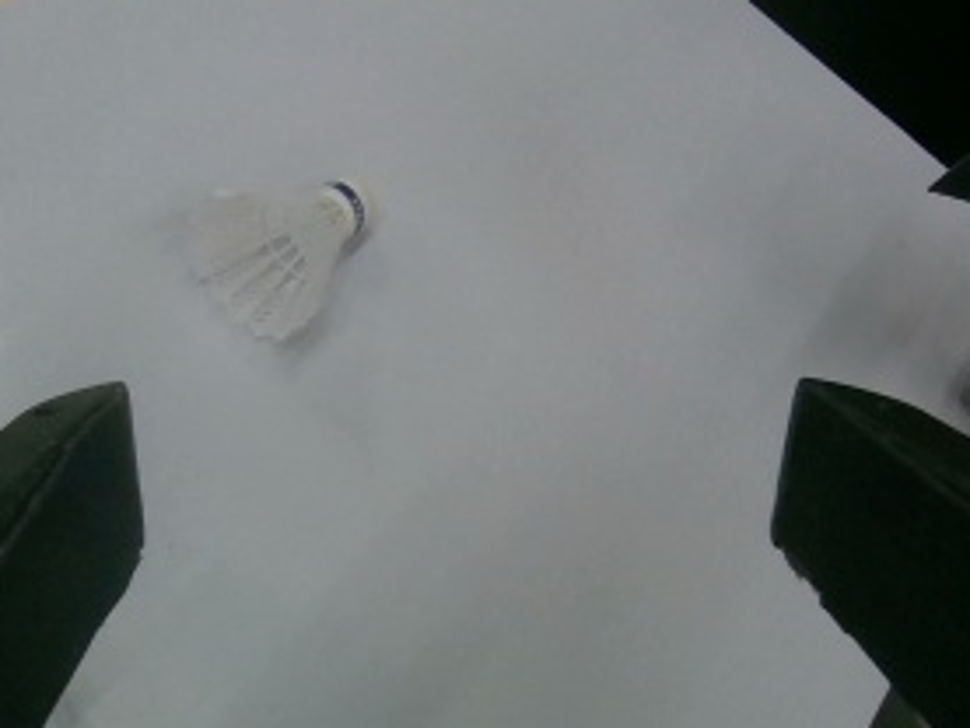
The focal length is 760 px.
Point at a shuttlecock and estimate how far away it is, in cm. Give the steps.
Position in the image: (278, 250)
Edge pixels: (208, 295), (362, 193)
Apparent size = √((362 − 208)² + (295 − 193)²) = 185 px
True size ≈ 7.9 cm
Distance from the camera = focal length × true size ÷ apparent size = 760 × 7.9 ÷ 185 = 32.5 cm
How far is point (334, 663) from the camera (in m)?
0.278
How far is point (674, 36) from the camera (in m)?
0.458
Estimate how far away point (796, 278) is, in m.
0.407
